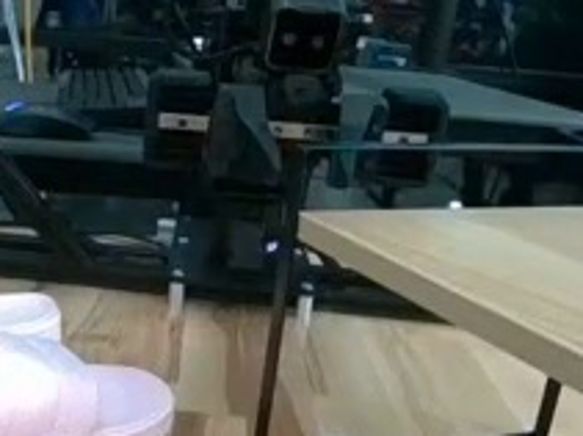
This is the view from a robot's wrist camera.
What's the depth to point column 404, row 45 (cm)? 164 centimetres
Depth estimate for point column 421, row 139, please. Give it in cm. 63 centimetres
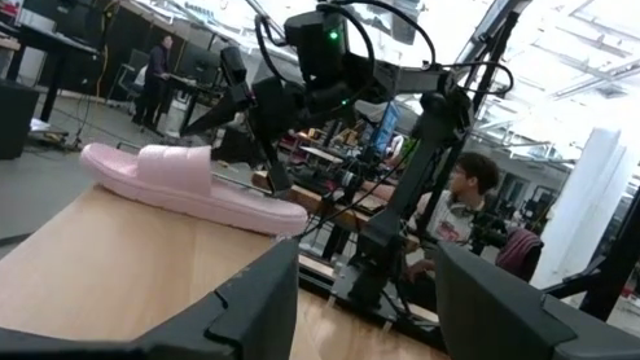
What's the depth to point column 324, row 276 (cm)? 84 centimetres
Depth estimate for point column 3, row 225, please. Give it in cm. 238 centimetres
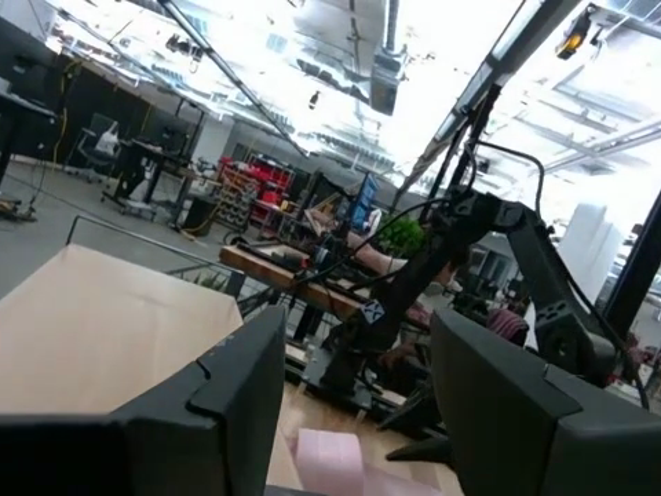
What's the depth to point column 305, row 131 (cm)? 521 centimetres
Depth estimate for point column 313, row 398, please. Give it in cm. 74 centimetres
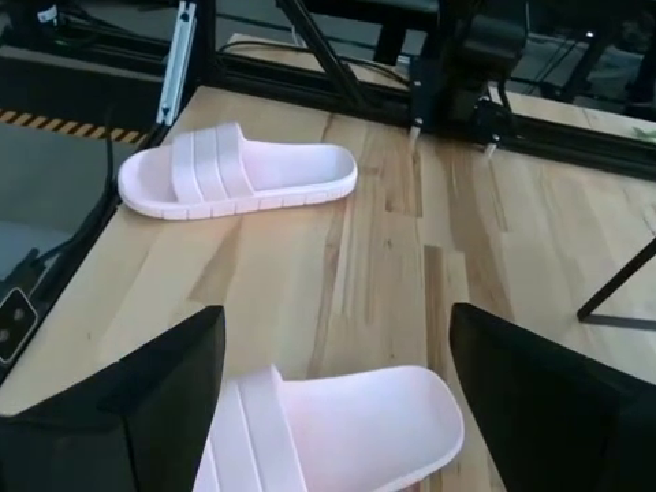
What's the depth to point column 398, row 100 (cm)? 64 centimetres
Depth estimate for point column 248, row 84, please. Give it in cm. 61 centimetres
